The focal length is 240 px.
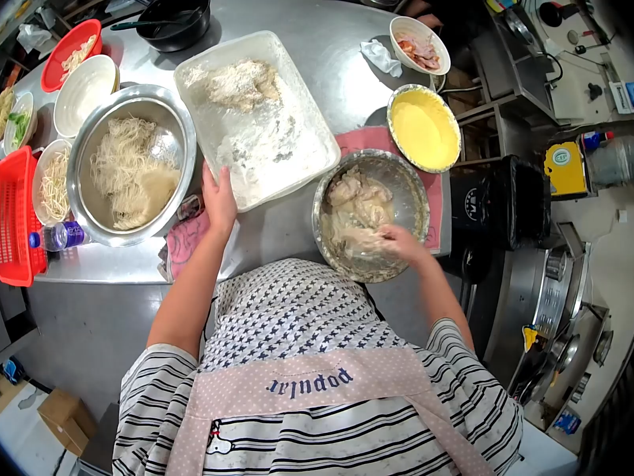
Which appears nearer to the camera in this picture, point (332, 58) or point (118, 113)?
point (118, 113)

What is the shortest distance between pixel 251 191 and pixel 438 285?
427 mm

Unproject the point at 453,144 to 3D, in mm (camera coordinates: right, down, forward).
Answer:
(387, -255, 571)

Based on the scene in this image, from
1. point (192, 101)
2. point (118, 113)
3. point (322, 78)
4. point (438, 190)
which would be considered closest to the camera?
point (118, 113)

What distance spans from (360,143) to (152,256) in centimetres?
59.0

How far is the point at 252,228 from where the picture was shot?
0.552 meters

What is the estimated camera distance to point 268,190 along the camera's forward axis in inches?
20.68

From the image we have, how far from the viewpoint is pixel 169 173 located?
1.461ft

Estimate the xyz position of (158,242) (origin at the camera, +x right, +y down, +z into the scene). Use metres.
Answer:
(-0.372, 0.014, 0.487)

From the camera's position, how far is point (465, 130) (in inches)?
53.09

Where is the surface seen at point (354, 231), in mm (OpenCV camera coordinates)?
(82, -14, 524)

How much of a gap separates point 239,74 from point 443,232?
2.275 feet

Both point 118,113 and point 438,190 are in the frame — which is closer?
point 118,113

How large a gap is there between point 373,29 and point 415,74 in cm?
20.1

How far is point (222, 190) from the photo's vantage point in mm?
401

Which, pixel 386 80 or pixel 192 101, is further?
pixel 386 80

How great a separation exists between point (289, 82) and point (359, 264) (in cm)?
46.6

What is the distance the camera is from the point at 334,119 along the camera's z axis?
565 mm

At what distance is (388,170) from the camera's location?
55.7cm

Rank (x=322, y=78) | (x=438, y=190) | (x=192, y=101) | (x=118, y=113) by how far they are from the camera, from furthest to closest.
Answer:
1. (x=438, y=190)
2. (x=322, y=78)
3. (x=192, y=101)
4. (x=118, y=113)

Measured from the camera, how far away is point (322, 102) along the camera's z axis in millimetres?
547

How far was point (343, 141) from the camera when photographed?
1.859 feet

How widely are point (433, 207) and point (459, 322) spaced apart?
37.3cm
